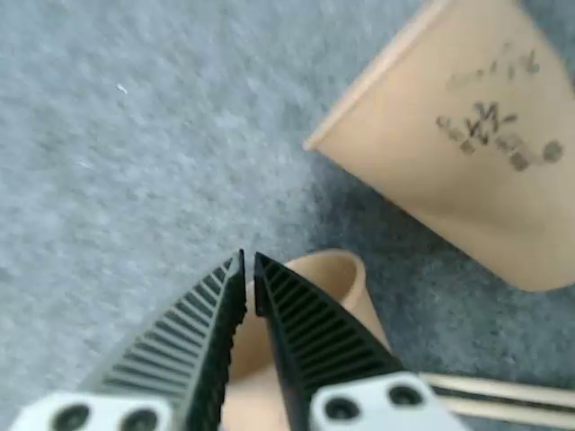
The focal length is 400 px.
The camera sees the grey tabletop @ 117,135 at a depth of 178 mm.
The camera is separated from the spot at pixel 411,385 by 76 mm.
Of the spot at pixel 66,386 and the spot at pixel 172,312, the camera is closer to the spot at pixel 172,312.
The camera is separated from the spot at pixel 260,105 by 170 mm.
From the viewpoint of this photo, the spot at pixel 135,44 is 173 mm away.
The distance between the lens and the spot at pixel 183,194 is 177 mm.
